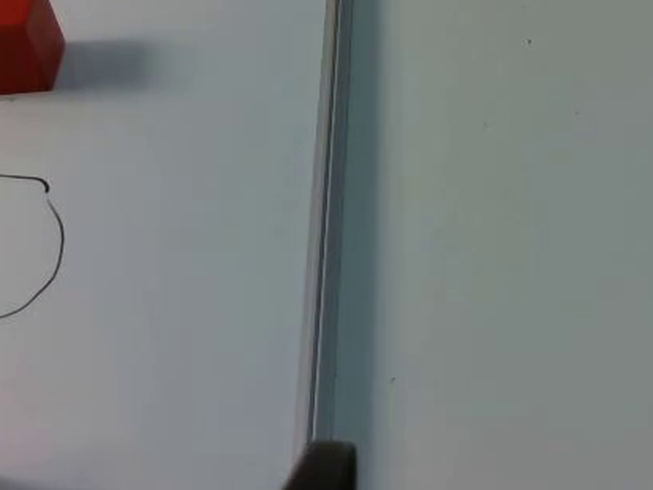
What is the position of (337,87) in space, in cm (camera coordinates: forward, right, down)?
(57.0, 0.7, -9.3)

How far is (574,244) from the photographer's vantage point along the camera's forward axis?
481 millimetres

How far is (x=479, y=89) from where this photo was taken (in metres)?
0.566

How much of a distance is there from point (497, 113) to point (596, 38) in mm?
91

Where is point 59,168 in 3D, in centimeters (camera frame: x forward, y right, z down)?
(55.1, -14.8, -4.3)

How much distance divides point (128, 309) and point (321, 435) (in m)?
0.122

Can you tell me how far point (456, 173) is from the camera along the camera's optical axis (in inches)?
20.60

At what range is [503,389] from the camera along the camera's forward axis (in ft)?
1.412

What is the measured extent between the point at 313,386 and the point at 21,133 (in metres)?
0.251

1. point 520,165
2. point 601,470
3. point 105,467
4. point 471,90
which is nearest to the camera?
point 601,470

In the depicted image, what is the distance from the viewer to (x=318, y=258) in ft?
1.603

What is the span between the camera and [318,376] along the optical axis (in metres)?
0.443

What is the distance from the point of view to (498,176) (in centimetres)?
51.8

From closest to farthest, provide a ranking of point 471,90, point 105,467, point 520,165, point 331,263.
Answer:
1. point 105,467
2. point 331,263
3. point 520,165
4. point 471,90

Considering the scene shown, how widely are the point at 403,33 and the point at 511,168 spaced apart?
0.137 metres

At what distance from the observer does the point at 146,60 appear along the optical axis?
1.992 ft

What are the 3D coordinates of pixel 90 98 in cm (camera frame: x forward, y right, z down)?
(58.8, -13.9, -8.7)

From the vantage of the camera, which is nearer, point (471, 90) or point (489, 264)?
point (489, 264)

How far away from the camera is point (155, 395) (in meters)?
0.446

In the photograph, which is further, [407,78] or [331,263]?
[407,78]

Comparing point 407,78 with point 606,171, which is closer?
point 606,171

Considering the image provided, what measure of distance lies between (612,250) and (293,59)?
9.17 inches

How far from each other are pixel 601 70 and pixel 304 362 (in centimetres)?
26.3
